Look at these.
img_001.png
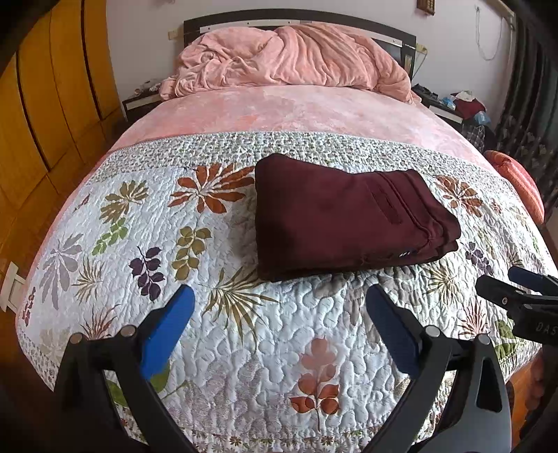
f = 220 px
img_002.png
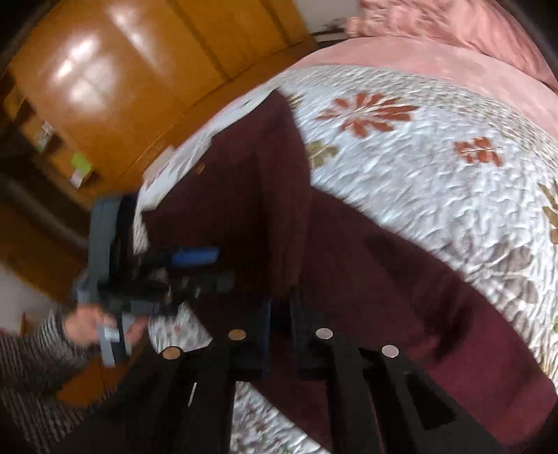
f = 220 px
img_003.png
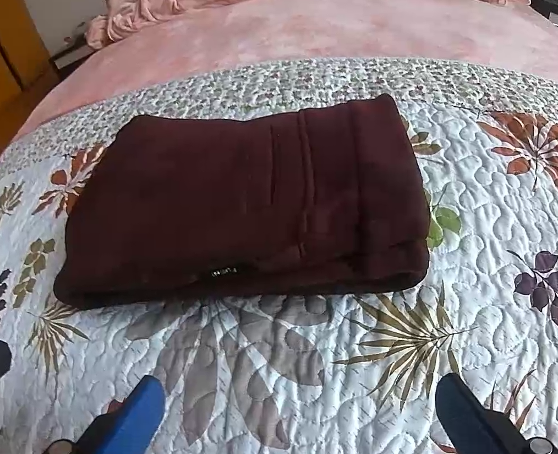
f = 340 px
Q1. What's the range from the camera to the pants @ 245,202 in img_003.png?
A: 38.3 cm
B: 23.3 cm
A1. B

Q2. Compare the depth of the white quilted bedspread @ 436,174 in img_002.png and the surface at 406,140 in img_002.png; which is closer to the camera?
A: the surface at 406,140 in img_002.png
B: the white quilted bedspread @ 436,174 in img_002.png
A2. B

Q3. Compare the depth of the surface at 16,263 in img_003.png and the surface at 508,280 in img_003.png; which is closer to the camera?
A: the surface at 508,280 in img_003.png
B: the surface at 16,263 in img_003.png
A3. A

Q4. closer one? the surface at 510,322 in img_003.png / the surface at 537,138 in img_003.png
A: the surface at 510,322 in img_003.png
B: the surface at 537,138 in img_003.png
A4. A

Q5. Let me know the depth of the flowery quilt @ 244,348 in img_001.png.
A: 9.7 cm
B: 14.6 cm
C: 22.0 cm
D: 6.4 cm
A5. C

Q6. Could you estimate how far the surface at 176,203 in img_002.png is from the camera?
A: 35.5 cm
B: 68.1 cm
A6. A

